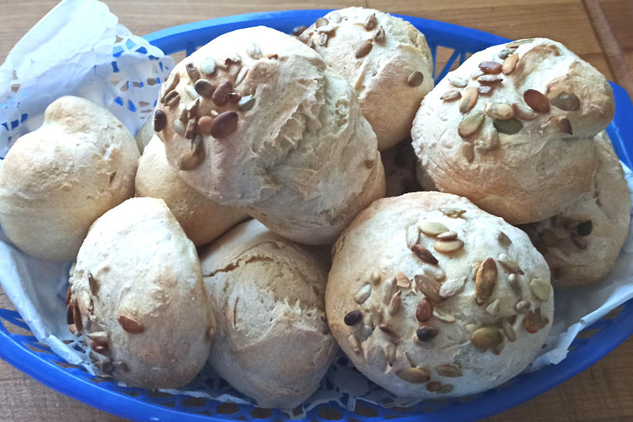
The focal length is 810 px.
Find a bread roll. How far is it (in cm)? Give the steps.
Location: (271, 133)
Opposite edges: (178, 64), (364, 206)
Size in the image = sqrt((364 - 178)^2 + (206 - 64)^2) = 234 px
Actual size: about 8.8 cm
Distance = focal length * actual size / size in the image = 810 * 8.8 / 234 = 30.5 cm
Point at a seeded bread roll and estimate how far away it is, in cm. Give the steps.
Location: (438, 297)
Opposite edges: (331, 269), (548, 326)
Size in the image = sqrt((548 - 331)^2 + (326 - 269)^2) = 224 px
Actual size: about 8.5 cm
Distance = focal length * actual size / size in the image = 810 * 8.5 / 224 = 30.7 cm
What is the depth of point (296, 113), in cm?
29.8
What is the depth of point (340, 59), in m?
0.363
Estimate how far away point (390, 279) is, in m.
0.309
